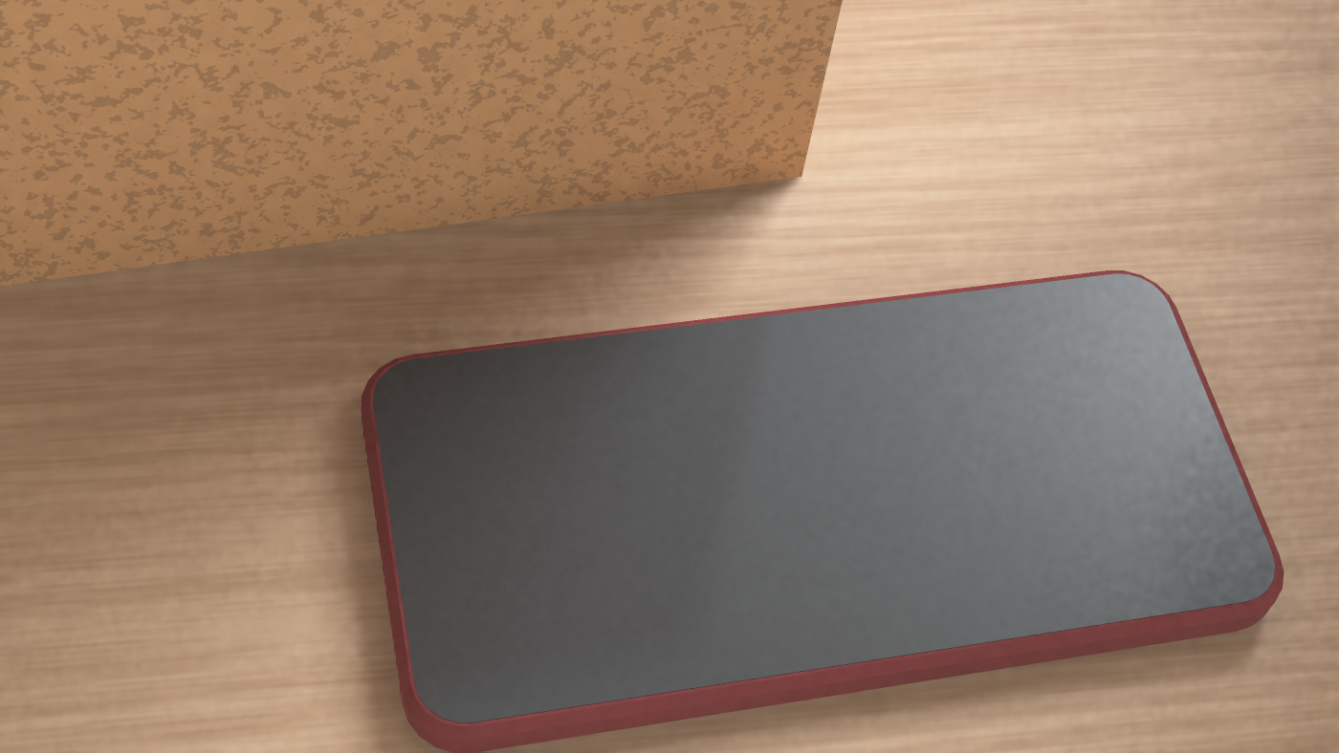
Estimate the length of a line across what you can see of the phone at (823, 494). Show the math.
True span ~ 14.0 cm
Edges: (382, 563), (1228, 432)
Span in the image = sqrt((1228 - 382)**2 + (563 - 432)**2) = 856 px
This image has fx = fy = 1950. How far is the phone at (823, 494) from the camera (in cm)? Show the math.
Distance = focal length * true span / span in the image = 1950 * 14.0 / 856 = 31.9 cm
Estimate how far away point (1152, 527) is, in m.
0.313
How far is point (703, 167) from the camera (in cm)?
34.8
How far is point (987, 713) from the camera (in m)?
0.302
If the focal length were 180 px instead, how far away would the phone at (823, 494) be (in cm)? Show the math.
Distance = focal length * true span / span in the image = 180 * 14.0 / 856 = 2.9 cm
